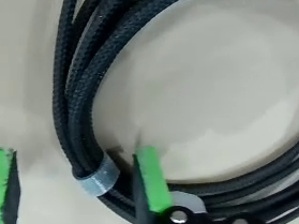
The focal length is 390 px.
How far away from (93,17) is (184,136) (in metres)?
0.065

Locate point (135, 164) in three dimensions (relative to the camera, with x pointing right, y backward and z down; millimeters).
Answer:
(-5, -149, 20)

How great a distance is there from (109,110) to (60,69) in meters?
0.029

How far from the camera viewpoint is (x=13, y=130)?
0.485 ft

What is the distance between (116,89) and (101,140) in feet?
0.078

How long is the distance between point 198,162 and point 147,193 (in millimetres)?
49

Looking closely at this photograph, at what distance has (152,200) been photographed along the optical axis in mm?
122

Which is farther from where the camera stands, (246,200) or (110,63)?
(246,200)

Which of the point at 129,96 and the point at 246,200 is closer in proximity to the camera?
the point at 129,96

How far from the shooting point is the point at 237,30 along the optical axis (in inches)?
5.57

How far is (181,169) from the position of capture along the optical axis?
0.170 metres

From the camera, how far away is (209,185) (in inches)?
6.85

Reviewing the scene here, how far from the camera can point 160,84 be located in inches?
5.81

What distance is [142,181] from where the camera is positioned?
134 mm

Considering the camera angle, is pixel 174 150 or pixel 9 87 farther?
pixel 174 150

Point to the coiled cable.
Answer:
(227, 64)

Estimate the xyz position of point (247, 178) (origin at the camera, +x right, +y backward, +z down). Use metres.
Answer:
(0.045, -0.173, 0.031)

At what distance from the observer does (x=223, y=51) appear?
0.145 m
